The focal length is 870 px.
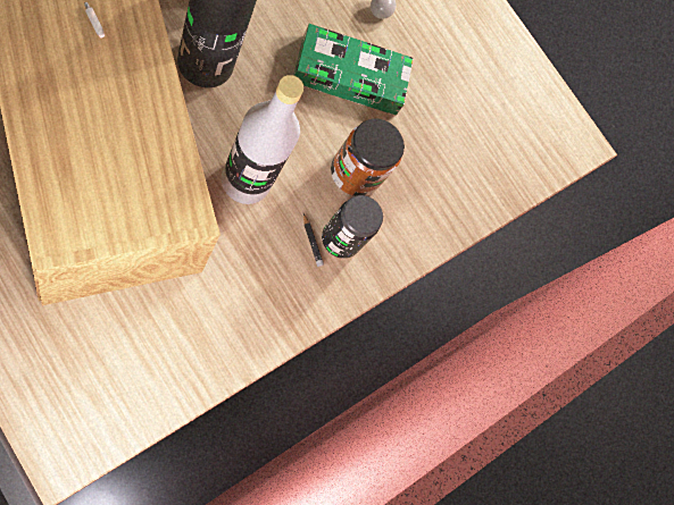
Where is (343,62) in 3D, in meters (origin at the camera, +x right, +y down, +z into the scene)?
(0.011, -0.298, 1.353)

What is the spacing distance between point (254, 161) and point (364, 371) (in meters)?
0.94

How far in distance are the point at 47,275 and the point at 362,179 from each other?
0.47 m

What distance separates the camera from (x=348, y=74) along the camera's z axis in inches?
53.13

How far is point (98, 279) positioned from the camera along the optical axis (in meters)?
1.11

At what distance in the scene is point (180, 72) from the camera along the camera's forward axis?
1316 millimetres

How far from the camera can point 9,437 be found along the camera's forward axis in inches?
43.32

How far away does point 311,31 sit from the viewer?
1.35 meters

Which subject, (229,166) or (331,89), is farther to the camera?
(331,89)

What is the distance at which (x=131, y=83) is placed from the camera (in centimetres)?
110.0

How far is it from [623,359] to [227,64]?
2.571 feet

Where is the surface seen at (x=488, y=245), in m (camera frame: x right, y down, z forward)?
(0.374, -0.017, 2.164)

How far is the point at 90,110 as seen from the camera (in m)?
1.07

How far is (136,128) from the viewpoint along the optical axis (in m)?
1.08

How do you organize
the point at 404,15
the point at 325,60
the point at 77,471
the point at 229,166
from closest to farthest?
the point at 77,471 → the point at 229,166 → the point at 325,60 → the point at 404,15

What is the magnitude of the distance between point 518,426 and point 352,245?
0.61 m
